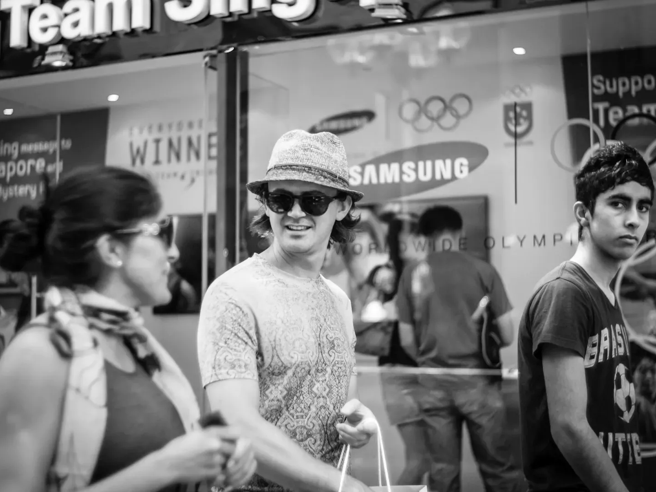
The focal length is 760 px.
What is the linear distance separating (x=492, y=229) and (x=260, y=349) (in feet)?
7.65

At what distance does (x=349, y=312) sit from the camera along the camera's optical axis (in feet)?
7.90

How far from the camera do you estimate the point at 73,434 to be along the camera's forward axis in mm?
1285

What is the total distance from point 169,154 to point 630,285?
2.74 meters

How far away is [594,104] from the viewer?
4007mm

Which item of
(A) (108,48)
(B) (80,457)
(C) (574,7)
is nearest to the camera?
(B) (80,457)

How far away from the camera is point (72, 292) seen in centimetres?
138

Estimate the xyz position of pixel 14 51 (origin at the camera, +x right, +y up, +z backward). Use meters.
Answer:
(-1.90, 1.17, -4.62)

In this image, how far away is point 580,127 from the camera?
4020mm

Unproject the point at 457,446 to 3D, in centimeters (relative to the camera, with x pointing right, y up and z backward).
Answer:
(71, -109, -411)

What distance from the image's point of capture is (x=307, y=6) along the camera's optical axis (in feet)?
13.0

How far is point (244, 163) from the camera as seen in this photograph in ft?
14.6

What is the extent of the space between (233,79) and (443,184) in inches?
53.2

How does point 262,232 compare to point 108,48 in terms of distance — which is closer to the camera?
point 262,232

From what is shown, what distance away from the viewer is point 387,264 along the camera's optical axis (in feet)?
14.2

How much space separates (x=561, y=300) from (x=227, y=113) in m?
2.61

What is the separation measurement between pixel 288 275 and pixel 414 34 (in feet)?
7.84

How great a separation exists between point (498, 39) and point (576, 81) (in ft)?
1.56

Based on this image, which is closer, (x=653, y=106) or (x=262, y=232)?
(x=262, y=232)

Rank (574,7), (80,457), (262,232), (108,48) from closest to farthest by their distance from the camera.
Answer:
(80,457)
(262,232)
(574,7)
(108,48)

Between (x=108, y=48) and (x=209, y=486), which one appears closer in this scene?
(x=209, y=486)

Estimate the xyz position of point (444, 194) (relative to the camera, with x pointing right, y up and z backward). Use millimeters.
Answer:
(655, 291, -4243)

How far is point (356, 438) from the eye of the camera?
6.70 ft
